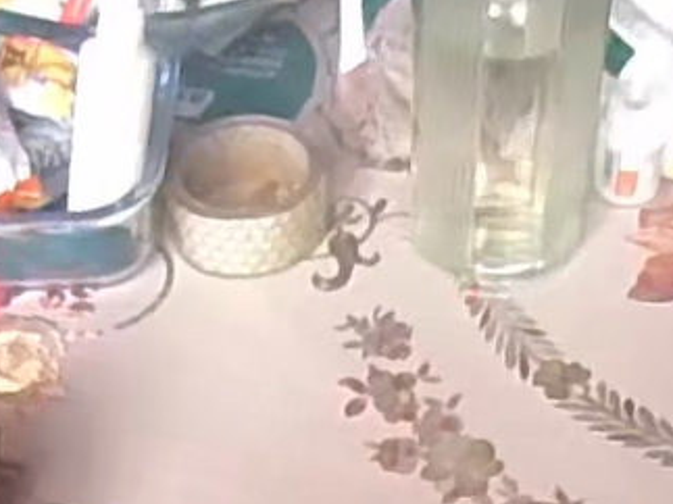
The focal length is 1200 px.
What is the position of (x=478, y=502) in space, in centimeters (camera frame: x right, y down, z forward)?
(6.0, 10.7, 51.2)

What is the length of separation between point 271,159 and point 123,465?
0.692 feet

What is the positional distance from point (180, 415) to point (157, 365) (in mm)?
36

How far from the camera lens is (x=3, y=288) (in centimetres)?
62.1

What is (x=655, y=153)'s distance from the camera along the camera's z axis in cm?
64.3

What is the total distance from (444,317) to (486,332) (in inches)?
0.87

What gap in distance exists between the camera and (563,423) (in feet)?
1.781

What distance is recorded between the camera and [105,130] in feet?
1.943

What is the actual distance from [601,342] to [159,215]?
238 millimetres

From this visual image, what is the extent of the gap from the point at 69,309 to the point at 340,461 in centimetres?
17.2

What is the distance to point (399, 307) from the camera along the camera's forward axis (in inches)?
23.68

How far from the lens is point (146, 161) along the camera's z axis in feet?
1.967

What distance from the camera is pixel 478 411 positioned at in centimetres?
55.1

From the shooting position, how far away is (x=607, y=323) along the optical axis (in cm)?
58.8

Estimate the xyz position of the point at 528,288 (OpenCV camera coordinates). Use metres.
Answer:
(0.095, 0.019, 0.608)

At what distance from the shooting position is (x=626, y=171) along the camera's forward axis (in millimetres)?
641

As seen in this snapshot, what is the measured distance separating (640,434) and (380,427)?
0.373 feet

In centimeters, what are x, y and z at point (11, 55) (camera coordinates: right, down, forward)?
(-17.4, -10.5, 63.8)
